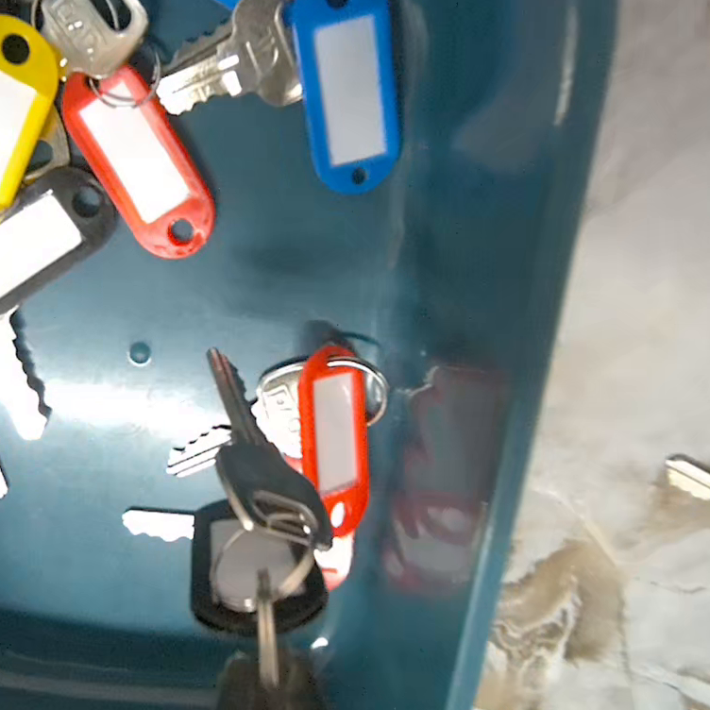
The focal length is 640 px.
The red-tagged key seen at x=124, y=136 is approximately 0.021 m in width.
